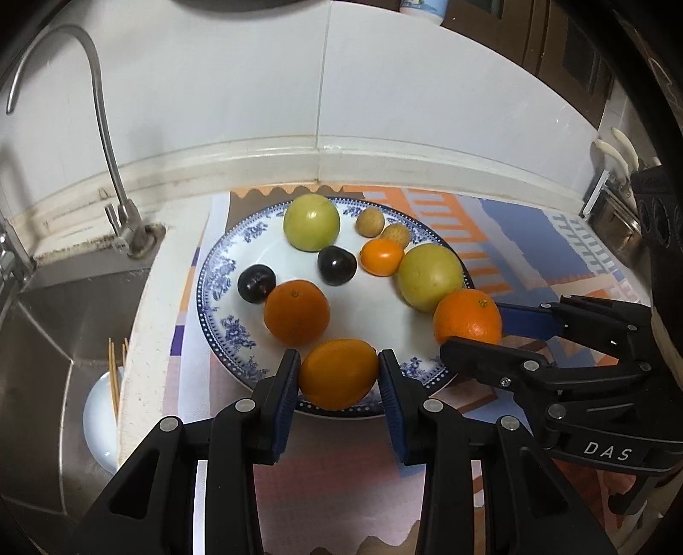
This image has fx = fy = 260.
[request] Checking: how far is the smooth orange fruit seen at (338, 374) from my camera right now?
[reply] ~9.9 centimetres.
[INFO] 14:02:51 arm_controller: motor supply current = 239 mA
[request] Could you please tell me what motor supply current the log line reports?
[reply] 239 mA
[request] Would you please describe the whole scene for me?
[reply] A kitchen counter with a colorful covering holds a blue-and-white plate of round fruits in green, orange, brown and dark colors. Two black grippers reach in, each holding an orange fruit. A metal sink with a faucet is on the left, and a metal container with utensils stands at the right near a white tiled wall.
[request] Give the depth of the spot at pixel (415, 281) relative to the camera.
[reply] ~17.0 centimetres.
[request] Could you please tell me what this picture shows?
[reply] A black gripper holds an orange fruit over a plate of assorted fruit on a kitchen counter, while another black gripper holds an orange fruit at the right.
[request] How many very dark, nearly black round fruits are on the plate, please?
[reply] Two
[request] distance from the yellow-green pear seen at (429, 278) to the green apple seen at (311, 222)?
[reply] ~9.9 centimetres.
